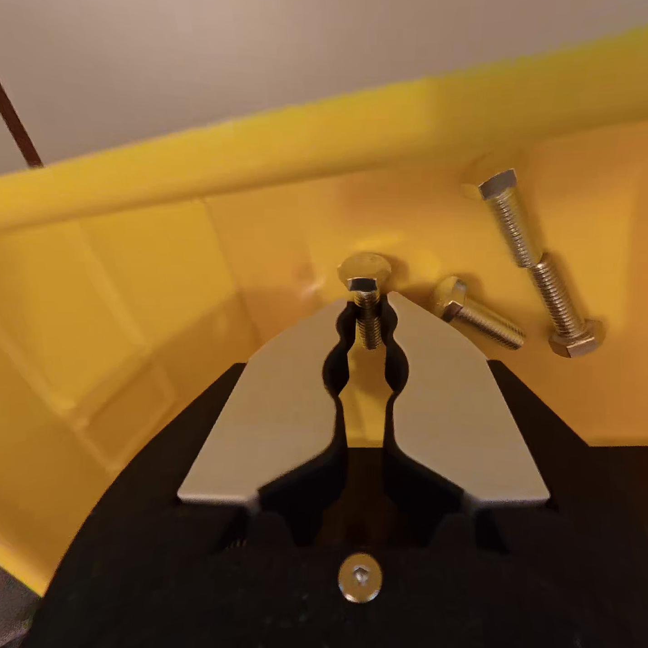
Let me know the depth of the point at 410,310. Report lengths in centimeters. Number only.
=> 11.3
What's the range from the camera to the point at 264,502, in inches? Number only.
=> 2.6
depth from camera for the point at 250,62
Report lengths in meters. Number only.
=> 0.117
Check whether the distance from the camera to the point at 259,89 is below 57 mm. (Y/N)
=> N
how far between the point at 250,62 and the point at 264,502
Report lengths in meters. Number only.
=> 0.124
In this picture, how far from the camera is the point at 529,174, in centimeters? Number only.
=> 10.6
